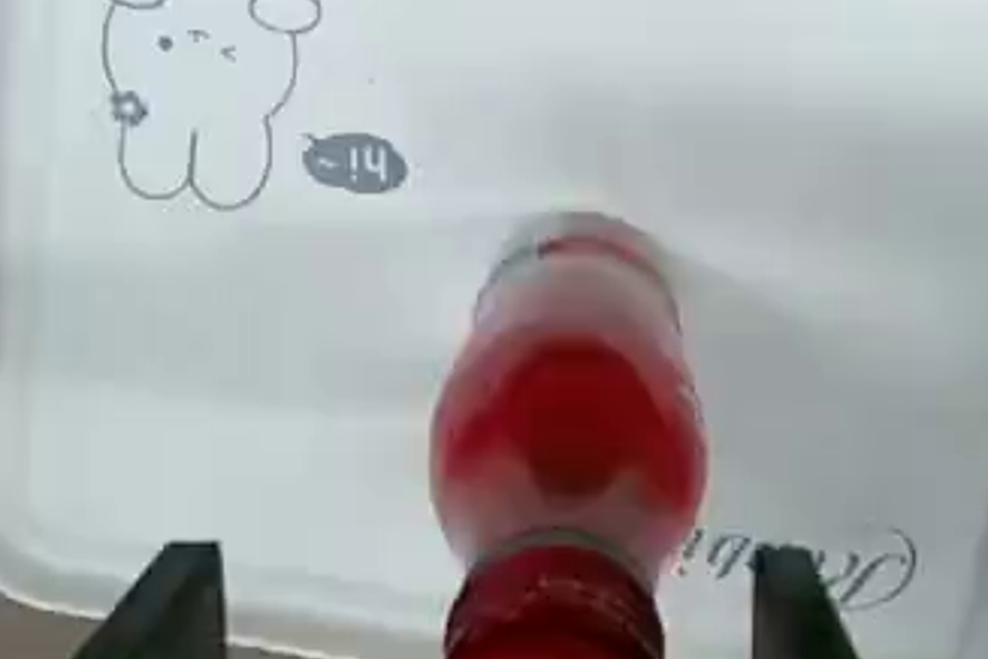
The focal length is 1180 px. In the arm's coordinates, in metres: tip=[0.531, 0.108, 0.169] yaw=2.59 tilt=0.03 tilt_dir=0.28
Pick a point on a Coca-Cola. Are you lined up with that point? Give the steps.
Coca-Cola: at (566, 430)
Where the gripper would land: (493, 584)
Gap right in the picture ~ 0.009 m
Gap up in the picture ~ 0.009 m
Picture right, in the arm's axes = (cos(yaw), sin(yaw)) = (cos(2.59), sin(2.59)) = (-0.852, 0.524)
Picture up, in the arm's axes = (-sin(yaw), cos(yaw)) = (-0.524, -0.852)
Move = gap right * picture right + gap up * picture up = 0.009 * (-0.852, 0.524) + 0.009 * (-0.524, -0.852) = (-0.012, -0.003) m
New position = tip + move = (0.531, 0.108) + (-0.012, -0.003) = (0.519, 0.105) m
Distance to move = sqrt((-0.012)**2 + (-0.003)**2) = 0.012 m
Lined up (within 0.02 m)? 0.012 < 0.02, so yes
